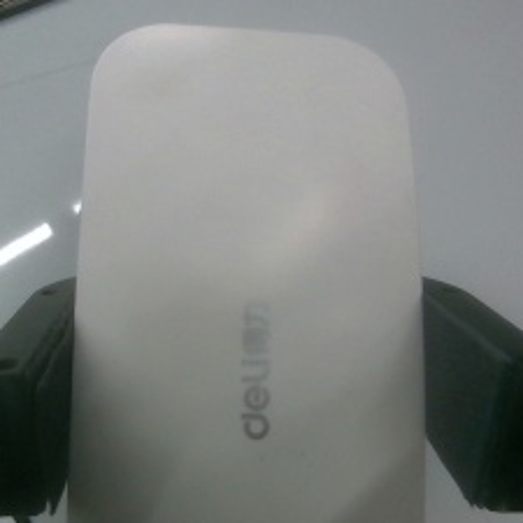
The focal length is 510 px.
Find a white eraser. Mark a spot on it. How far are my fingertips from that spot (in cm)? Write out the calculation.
Where the fingertips would meet: pixel (238, 312), depth ≈ 11.4 cm
White eraser: pixel (247, 414), depth ≈ 8.5 cm
Ahead = object depth - fingertip depth = 8.5 - 11.4 = -2.9 cm
Right of the fingertips ≈ -0.1 cm
Down from the fingertips ≈ 1.5 cm
Total distance = √(ahead² + right² + down²) = √((-2.9)² + (-0.1)² + 1.5²) = 3.3 cm
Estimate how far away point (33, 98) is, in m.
0.148
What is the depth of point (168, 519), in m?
0.083
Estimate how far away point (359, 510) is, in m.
0.084
